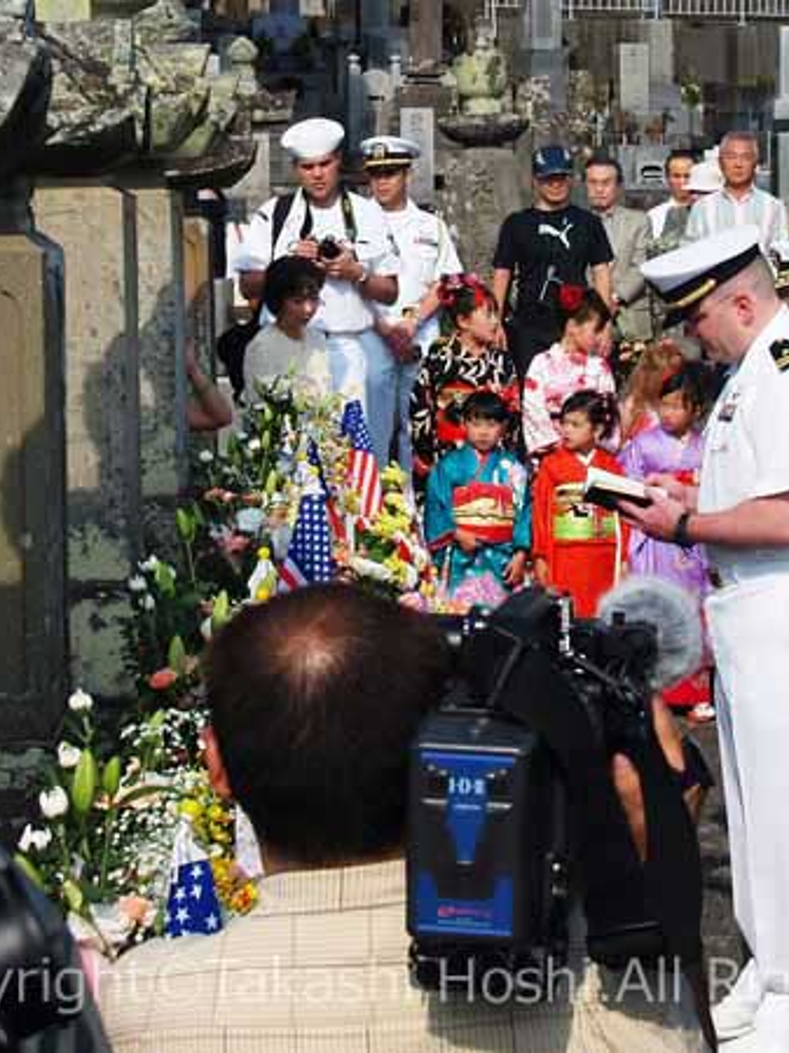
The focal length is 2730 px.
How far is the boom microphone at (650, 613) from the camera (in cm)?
393.8
